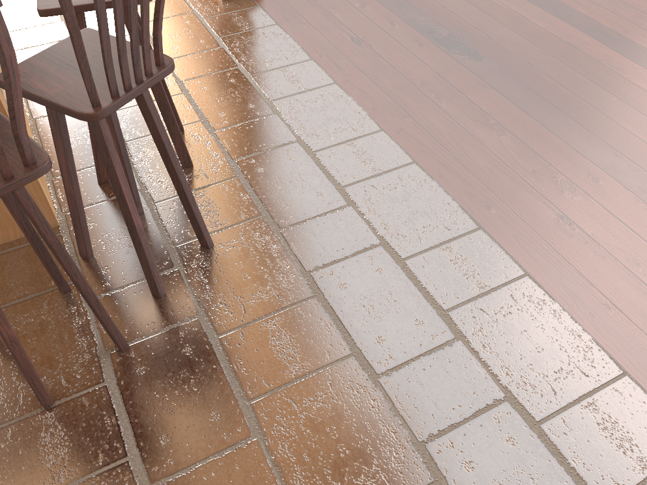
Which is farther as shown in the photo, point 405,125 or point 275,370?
point 405,125

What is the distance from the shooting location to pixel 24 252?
8.01 ft

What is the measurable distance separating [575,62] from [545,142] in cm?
89

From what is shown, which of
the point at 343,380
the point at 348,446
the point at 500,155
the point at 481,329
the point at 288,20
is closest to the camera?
the point at 348,446

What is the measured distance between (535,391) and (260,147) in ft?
5.67

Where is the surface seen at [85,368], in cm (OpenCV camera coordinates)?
(-85, 45, 206)

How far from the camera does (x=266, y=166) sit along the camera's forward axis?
112 inches

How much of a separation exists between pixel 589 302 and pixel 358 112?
155 cm

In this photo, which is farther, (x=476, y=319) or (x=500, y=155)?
(x=500, y=155)

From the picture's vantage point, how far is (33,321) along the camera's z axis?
86.6 inches

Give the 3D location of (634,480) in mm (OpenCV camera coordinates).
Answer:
(968, 739, 1796)

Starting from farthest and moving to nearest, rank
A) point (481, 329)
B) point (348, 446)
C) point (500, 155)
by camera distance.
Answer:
point (500, 155) → point (481, 329) → point (348, 446)

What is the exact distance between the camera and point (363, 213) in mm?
2605

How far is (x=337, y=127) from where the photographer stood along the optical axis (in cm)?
306

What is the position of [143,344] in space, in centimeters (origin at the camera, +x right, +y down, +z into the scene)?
(-66, 38, 213)

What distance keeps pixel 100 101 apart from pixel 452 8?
121 inches

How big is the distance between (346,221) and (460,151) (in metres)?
0.78

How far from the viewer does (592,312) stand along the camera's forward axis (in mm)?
2233

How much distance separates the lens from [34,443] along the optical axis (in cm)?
187

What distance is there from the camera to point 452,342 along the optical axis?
214cm

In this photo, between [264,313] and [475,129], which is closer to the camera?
[264,313]

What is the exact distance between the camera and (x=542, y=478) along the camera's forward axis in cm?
180

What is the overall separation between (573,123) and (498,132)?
0.43 metres
